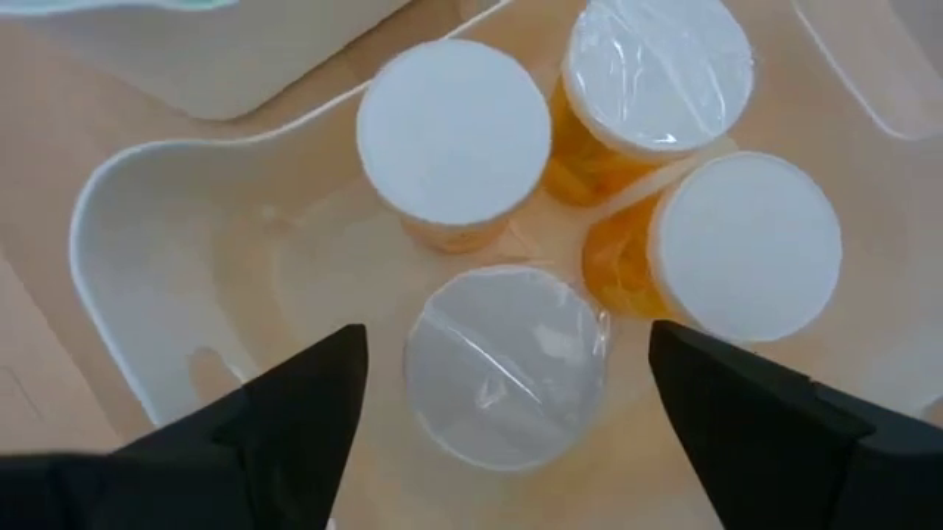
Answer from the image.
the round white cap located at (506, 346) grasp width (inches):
2
